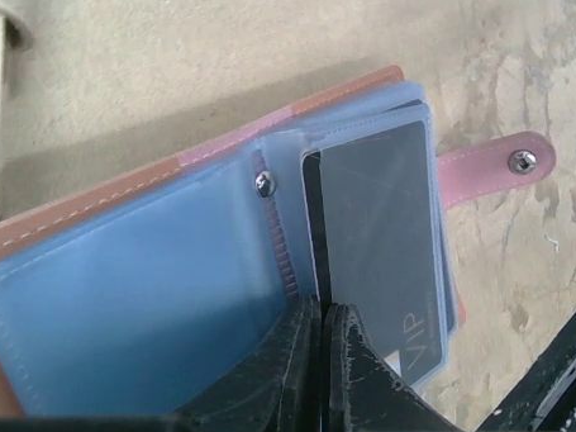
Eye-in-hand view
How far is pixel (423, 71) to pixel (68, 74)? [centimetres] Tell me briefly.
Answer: Estimated: 13.4 centimeters.
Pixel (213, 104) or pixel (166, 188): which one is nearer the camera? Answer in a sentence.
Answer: That's pixel (166, 188).
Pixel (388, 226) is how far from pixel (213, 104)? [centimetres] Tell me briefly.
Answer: 6.3 centimeters or so.
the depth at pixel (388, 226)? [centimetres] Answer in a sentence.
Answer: I'd estimate 15.8 centimeters.
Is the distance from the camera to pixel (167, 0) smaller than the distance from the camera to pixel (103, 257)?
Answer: Nope
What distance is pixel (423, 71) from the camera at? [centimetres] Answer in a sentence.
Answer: I'd estimate 21.8 centimeters.
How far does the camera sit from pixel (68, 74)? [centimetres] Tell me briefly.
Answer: Depth: 14.5 centimeters.
